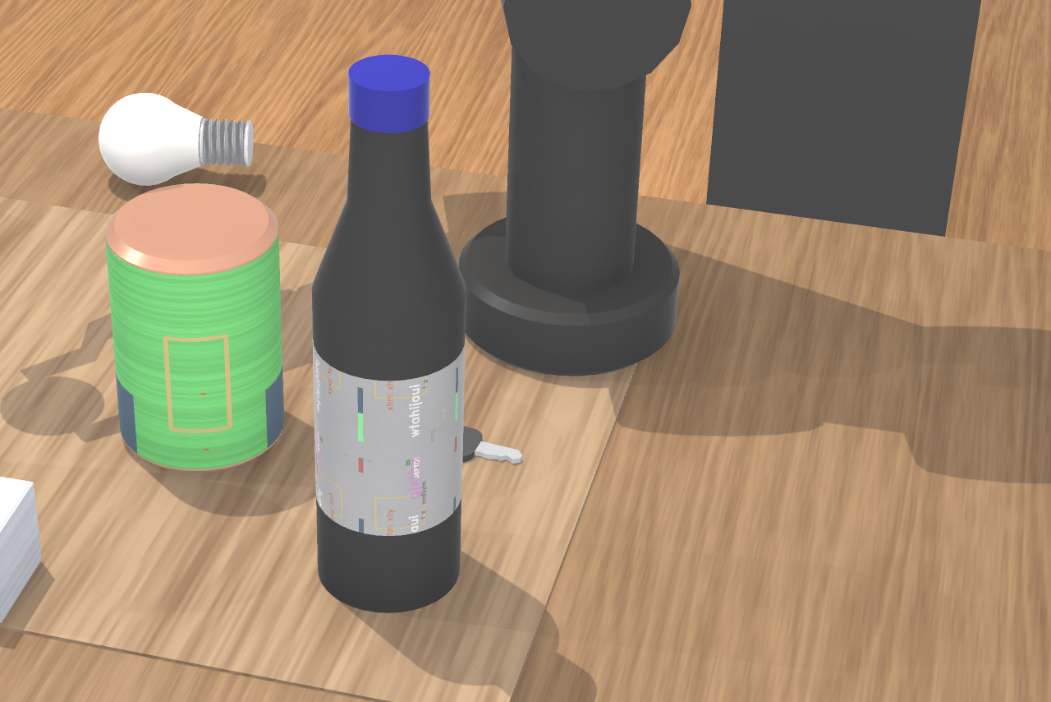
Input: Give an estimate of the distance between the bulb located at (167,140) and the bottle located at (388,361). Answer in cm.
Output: around 37.9 cm
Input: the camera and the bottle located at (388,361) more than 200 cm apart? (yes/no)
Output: no
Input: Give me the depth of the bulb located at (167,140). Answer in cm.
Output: around 121.1 cm
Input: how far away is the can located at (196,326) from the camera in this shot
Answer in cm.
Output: around 97.4 cm
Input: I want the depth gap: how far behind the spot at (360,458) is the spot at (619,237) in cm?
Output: around 18.2 cm
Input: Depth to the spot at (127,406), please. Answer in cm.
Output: around 101.4 cm
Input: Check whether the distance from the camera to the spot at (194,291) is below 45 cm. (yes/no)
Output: no
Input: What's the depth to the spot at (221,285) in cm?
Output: around 96.7 cm
